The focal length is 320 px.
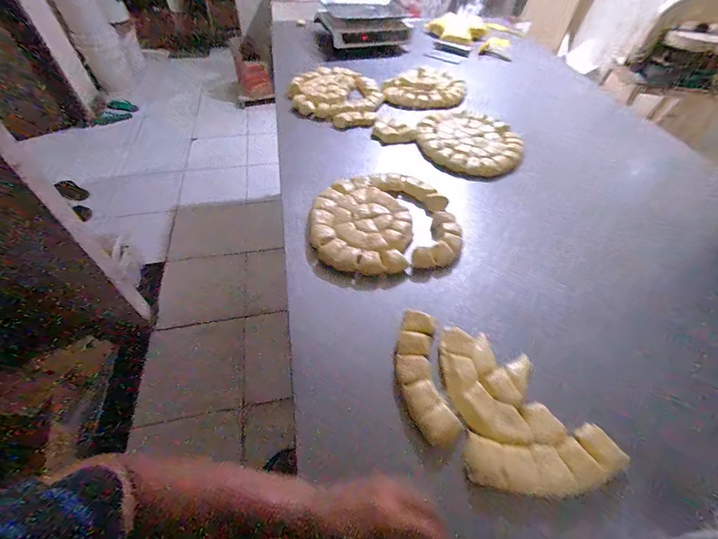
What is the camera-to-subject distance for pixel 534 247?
64.5 cm

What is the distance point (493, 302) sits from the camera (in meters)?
0.567

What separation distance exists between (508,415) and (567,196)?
64.7cm

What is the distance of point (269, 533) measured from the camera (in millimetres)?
297

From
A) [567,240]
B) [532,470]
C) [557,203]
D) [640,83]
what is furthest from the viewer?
[640,83]

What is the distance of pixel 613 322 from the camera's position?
52.5cm

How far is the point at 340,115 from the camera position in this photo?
904 millimetres

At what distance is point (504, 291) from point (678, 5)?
2044mm

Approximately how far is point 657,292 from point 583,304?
0.116 meters

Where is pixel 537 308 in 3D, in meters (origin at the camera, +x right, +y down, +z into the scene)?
(0.312, 0.067, 0.560)

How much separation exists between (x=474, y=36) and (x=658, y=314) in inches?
52.33

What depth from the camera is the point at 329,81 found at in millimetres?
1038

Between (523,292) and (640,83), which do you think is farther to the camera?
(640,83)

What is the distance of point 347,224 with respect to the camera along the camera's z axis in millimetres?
631

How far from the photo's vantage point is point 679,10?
1.538 metres

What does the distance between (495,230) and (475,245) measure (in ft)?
0.233

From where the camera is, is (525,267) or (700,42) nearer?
(525,267)

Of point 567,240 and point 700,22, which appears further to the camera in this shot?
point 700,22

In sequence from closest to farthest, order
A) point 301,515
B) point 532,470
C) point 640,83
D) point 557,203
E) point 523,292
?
point 301,515 < point 532,470 < point 523,292 < point 557,203 < point 640,83

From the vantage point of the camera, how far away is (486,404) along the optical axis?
0.438 meters

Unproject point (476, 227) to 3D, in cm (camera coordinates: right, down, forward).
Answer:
(24.3, -8.6, 66.2)

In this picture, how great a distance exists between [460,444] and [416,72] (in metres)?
1.108

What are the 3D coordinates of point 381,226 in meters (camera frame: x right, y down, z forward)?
(0.045, -0.085, 0.631)
